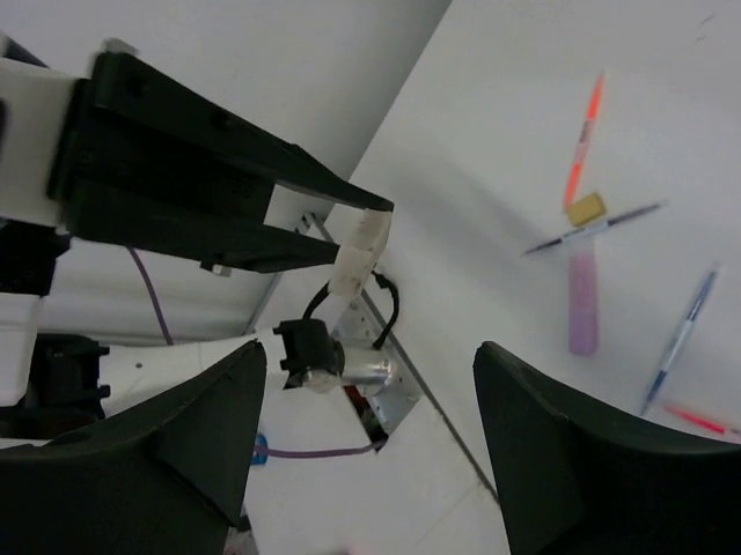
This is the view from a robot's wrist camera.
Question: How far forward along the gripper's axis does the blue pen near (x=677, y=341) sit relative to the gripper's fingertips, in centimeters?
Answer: 13.4

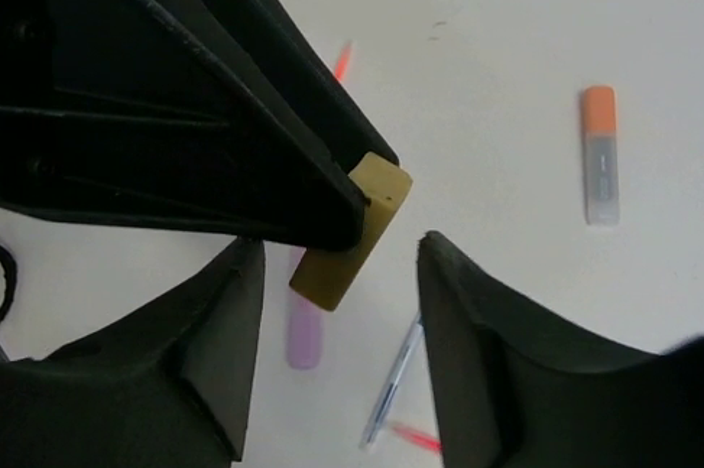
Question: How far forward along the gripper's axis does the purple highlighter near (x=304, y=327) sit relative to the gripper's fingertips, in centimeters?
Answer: 11.4

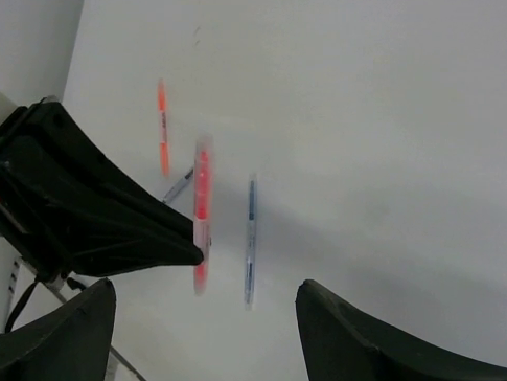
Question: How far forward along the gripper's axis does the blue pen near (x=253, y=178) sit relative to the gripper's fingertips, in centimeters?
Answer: 27.0

